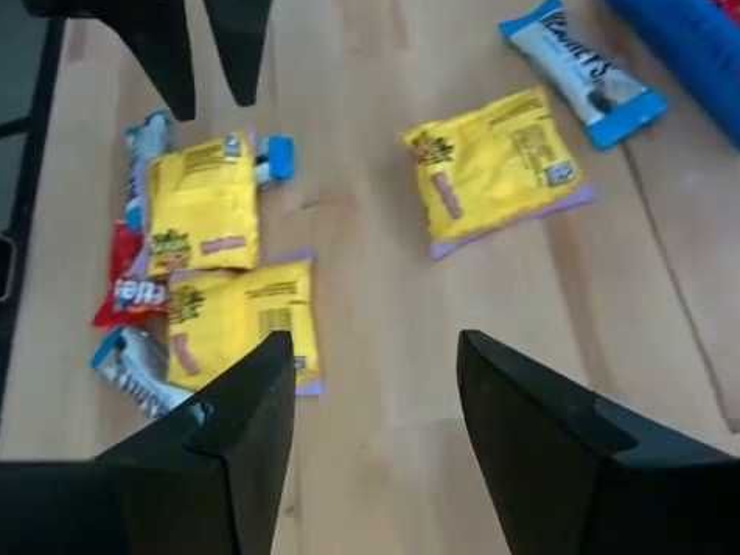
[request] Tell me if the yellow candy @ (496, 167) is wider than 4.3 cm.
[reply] yes
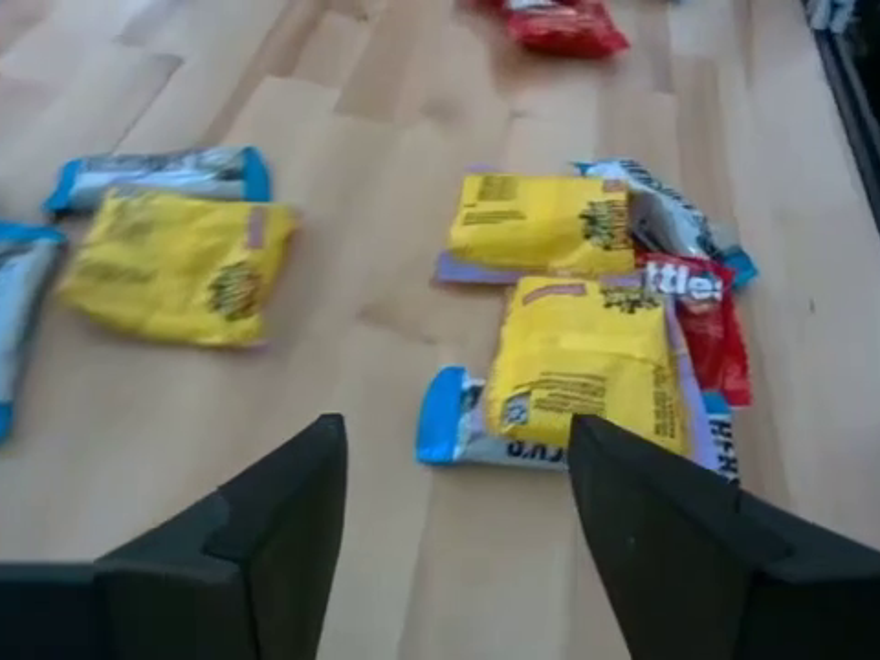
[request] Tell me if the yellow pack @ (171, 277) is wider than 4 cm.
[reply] yes
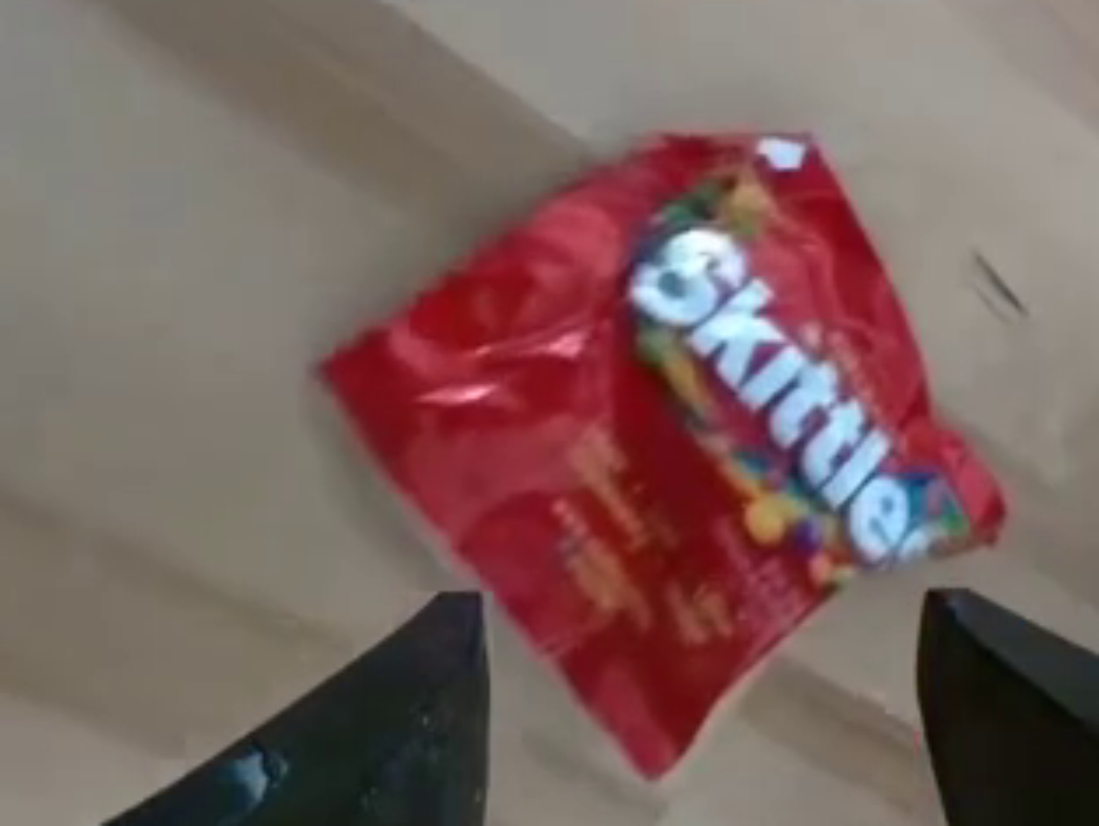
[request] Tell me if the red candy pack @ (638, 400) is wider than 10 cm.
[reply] no
